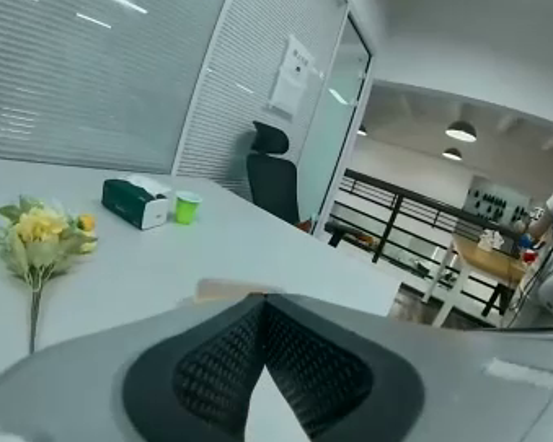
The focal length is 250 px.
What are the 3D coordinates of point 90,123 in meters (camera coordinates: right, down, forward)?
(-0.667, -0.331, 0.696)

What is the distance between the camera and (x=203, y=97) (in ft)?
3.322

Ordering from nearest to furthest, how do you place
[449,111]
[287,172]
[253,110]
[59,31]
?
[59,31] → [253,110] → [287,172] → [449,111]

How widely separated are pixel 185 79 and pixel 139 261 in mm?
838

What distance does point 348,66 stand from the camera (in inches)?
79.70

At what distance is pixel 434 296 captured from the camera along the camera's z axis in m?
2.628

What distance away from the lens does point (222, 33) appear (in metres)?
0.915

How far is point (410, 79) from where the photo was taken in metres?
2.279

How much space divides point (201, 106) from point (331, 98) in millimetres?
1406

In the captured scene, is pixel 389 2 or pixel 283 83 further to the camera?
pixel 389 2

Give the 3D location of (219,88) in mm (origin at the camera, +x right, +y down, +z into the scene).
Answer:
(-274, -637, 1059)

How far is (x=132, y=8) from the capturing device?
59.2 centimetres

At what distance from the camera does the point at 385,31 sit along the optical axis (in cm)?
229.2

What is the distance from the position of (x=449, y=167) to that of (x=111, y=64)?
4.727 m

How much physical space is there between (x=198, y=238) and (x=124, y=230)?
0.582ft

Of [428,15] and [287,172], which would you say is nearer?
[287,172]

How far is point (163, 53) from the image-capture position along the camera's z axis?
0.770 meters

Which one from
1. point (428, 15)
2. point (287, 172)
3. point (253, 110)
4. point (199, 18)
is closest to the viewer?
point (199, 18)

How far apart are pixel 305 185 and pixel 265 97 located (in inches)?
42.18

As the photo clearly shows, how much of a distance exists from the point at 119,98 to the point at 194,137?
1.325 feet

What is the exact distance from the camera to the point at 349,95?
90.28 inches

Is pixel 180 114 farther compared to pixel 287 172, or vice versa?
pixel 287 172

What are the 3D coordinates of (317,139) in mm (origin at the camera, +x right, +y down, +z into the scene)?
(367, -710, 2076)
